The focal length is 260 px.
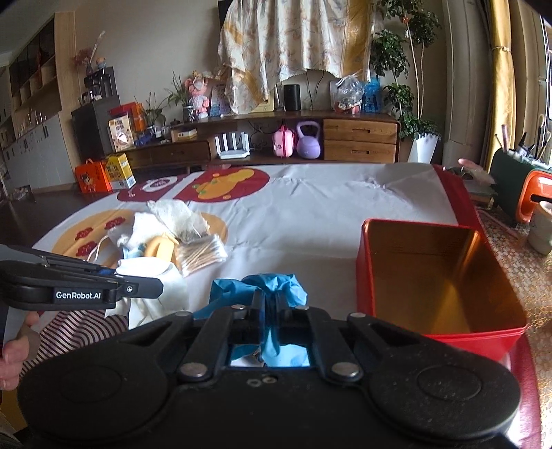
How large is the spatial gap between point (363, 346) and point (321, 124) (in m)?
1.751

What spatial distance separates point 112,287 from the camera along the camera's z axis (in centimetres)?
13.5

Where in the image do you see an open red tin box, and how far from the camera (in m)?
(438,272), 0.309 m

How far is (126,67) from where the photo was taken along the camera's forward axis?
1.847 meters

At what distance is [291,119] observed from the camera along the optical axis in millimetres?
1705

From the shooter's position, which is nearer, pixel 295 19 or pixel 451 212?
pixel 451 212

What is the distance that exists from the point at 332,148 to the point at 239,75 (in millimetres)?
884

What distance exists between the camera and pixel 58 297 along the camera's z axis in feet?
0.340

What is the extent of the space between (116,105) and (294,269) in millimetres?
2729

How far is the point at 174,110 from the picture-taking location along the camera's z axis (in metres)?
2.021

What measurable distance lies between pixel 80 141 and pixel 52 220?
36.77 inches

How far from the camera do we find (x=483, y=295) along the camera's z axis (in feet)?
0.802

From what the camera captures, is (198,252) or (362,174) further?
(362,174)

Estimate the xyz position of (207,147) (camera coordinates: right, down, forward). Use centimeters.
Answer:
(-48.6, -67.2, 186.1)

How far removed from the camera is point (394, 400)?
0.042m

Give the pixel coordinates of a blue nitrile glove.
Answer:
(262,284)

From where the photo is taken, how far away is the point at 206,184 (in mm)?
635

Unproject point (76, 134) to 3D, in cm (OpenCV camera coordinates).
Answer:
(-224.0, -115.7, 215.9)

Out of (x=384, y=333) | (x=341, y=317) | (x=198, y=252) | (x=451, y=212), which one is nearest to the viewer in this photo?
(x=384, y=333)
